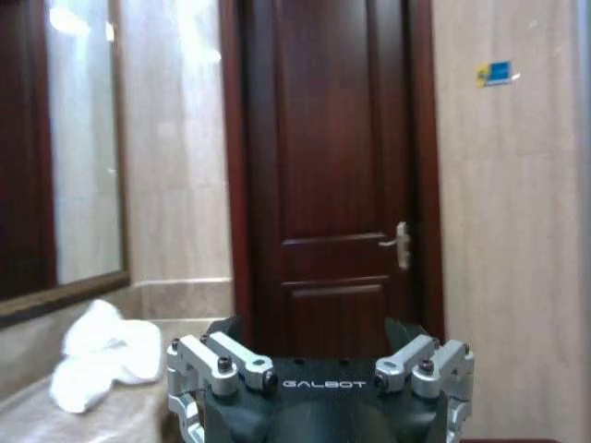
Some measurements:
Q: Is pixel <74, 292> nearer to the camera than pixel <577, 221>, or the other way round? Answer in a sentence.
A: From the camera's viewpoint, the closer of pixel <577, 221> and pixel <74, 292> is pixel <74, 292>.
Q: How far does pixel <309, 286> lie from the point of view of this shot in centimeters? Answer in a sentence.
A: The photo places pixel <309, 286> at a depth of 130.0 centimetres.
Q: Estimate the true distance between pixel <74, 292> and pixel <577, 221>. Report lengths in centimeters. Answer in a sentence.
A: Between pixel <74, 292> and pixel <577, 221>, the distance is 172.0 centimetres.
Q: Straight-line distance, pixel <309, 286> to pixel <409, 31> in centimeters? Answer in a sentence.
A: The distance from pixel <309, 286> to pixel <409, 31> is 88.4 centimetres.
